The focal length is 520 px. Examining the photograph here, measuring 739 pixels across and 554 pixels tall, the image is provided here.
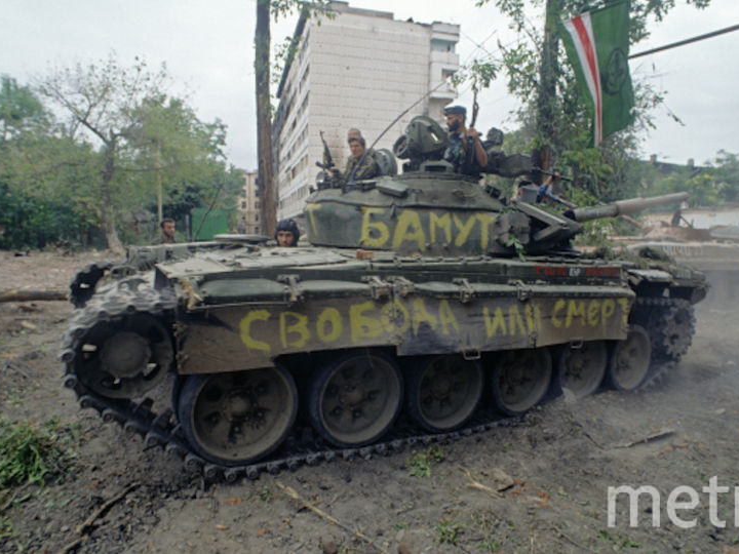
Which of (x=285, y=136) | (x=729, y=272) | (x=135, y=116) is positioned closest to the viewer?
(x=729, y=272)

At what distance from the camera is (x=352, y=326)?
14.8 ft

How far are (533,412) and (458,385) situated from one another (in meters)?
1.05

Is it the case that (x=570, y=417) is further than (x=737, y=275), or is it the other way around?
(x=737, y=275)

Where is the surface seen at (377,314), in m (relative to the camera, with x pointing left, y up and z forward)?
(-0.07, -0.34, 4.62)

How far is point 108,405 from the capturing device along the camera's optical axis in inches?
153

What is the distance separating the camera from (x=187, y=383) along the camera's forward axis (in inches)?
169

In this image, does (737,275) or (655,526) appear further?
(737,275)

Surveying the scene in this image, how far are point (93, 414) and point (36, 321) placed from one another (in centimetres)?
623

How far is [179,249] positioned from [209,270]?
97.3 inches

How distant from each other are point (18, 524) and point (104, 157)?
2400 centimetres

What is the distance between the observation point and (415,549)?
3363 mm

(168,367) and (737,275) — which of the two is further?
(737,275)

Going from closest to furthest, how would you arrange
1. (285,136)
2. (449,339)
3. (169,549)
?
(169,549) < (449,339) < (285,136)

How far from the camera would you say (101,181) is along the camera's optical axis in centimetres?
2434

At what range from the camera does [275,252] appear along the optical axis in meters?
5.26

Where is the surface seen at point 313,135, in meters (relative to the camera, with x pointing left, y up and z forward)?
(3.05, 7.75, 28.47)

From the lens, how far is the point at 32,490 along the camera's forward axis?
3.95m

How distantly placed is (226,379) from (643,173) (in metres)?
21.5

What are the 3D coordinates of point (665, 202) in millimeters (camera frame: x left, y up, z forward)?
(-4582, 1151, 7844)

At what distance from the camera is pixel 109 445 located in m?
4.81

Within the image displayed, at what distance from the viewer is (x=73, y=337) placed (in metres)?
3.56

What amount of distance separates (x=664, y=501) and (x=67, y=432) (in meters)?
5.39
